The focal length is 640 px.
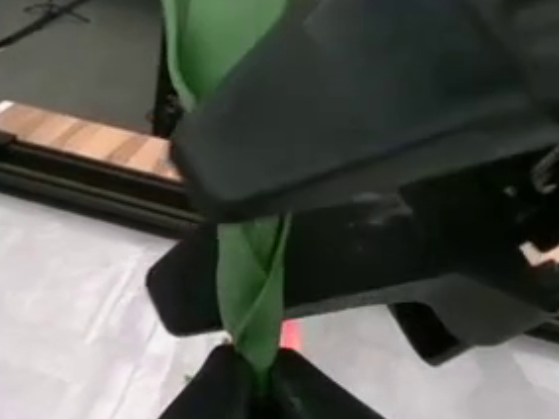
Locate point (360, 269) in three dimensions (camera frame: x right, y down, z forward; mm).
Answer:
(14, 11, 118)

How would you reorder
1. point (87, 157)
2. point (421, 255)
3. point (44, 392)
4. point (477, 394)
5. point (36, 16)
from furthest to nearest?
point (36, 16)
point (87, 157)
point (477, 394)
point (44, 392)
point (421, 255)

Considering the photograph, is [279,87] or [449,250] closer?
[279,87]

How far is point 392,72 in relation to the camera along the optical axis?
0.072 metres

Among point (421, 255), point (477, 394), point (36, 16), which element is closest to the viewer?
point (421, 255)

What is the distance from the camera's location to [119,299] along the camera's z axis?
0.460m

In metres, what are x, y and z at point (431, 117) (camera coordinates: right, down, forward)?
(0.016, -0.009, 0.070)

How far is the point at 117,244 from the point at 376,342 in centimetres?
22.1

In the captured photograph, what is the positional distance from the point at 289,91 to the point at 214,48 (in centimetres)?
2.8

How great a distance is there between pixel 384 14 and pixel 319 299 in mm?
57

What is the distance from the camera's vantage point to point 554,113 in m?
0.073

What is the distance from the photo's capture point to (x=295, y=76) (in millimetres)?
73

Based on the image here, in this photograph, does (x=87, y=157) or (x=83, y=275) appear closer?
(x=83, y=275)

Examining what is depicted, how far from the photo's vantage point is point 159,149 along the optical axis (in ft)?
2.236

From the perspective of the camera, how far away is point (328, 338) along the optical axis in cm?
47.4

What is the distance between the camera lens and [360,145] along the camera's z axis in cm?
7.1

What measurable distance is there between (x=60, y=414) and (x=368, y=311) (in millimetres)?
255

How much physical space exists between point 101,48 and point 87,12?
0.596 metres

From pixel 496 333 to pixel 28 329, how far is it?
34.6 centimetres

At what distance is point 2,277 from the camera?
0.453 meters

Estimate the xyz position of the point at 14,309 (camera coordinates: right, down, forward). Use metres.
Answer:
(-0.186, 0.070, 0.426)

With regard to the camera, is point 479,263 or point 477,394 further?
point 477,394

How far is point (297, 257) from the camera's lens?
117 mm
